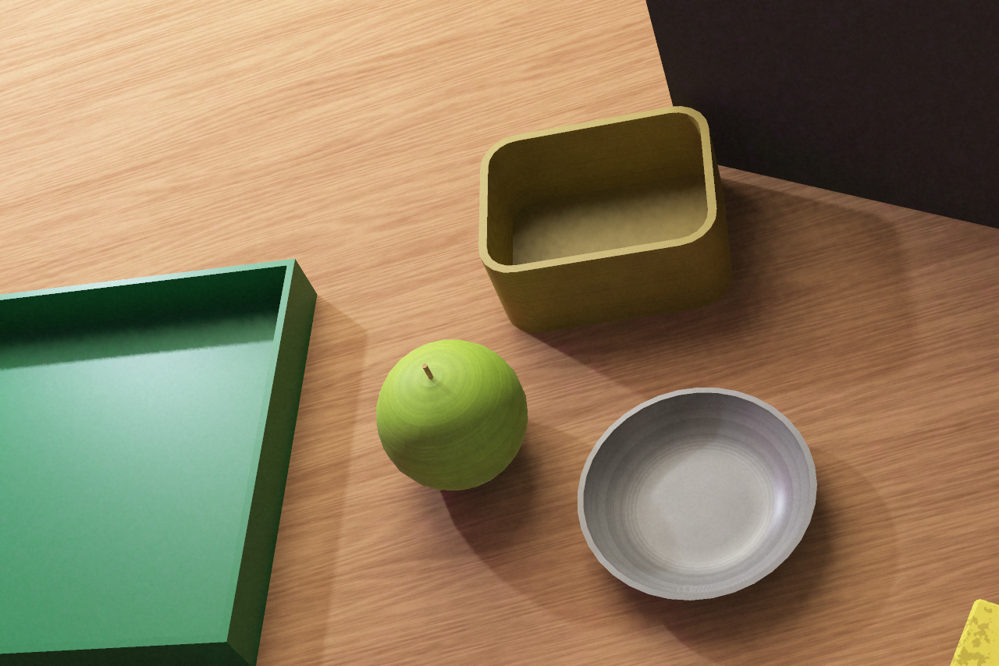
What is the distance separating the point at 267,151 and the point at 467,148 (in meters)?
0.137

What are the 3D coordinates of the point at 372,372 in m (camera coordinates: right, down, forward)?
(-0.070, 0.022, 0.832)

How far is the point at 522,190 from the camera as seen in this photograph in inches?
33.76

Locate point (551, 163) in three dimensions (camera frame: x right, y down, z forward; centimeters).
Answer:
(2.9, -9.5, 84.1)

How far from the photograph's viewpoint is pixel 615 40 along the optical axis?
930mm

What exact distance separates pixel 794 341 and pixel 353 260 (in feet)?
0.879

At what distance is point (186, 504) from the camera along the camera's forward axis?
811 millimetres

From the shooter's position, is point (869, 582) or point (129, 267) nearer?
point (869, 582)

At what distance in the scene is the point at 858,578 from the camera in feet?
2.255

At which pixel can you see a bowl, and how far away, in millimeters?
[697,494], 730 millimeters

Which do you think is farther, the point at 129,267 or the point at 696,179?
the point at 129,267

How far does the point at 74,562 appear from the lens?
809mm

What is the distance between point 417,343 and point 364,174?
140 millimetres

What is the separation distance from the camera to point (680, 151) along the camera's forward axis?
0.832 metres

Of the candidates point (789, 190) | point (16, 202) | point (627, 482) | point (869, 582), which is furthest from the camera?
point (16, 202)

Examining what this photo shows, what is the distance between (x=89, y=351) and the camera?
89.5 centimetres

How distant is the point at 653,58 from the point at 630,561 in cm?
34.2

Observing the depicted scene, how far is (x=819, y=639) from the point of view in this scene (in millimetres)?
676
